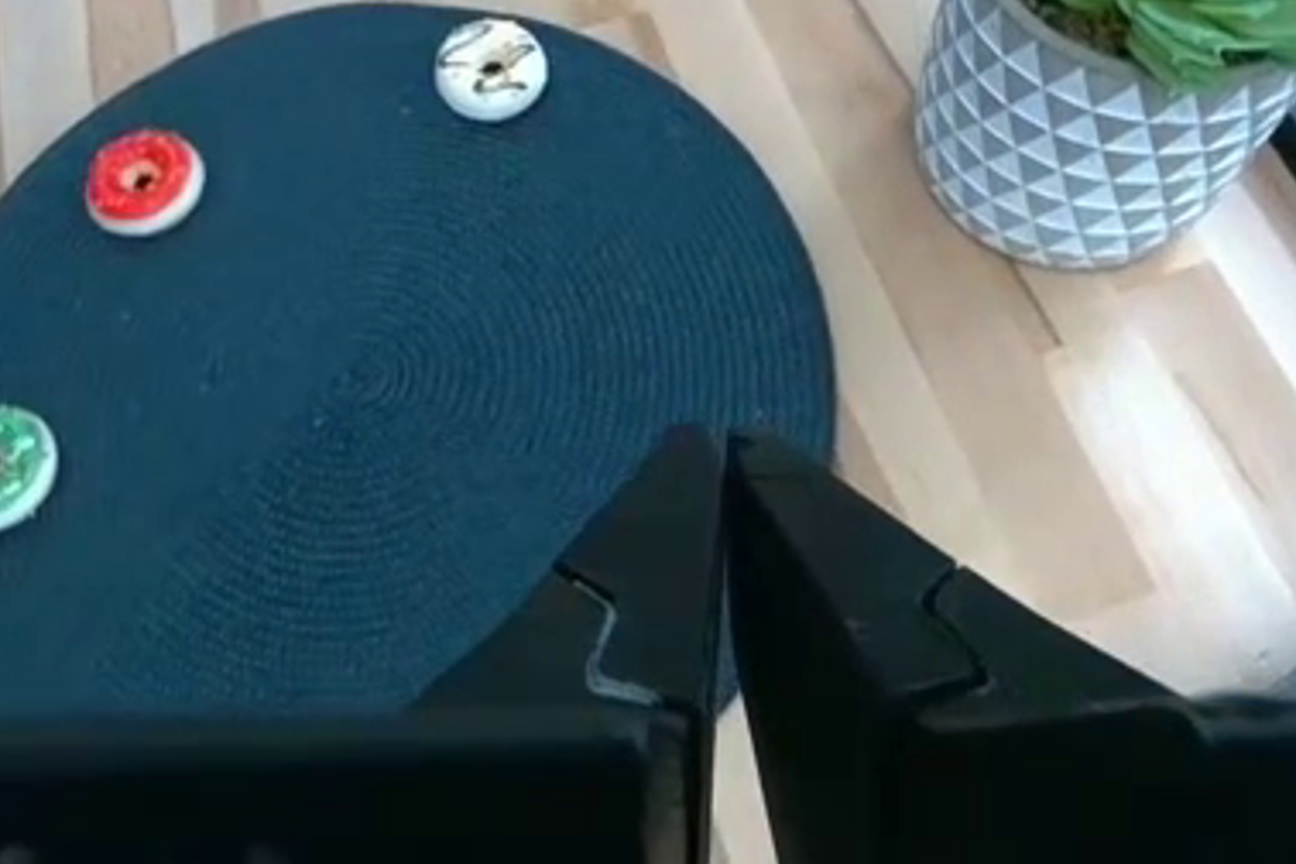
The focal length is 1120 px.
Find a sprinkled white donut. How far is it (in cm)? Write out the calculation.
Location: (488, 66)
Edges: (453, 107), (528, 31)
Size in the image = √((528 − 453)² + (107 − 31)²) = 107 px
Actual size ≈ 4.8 cm
Depth = focal length × actual size / size in the image = 1120 × 4.8 / 107 = 50.2 cm
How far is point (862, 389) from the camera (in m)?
0.437
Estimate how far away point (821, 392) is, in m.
0.433
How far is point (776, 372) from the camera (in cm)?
43.8
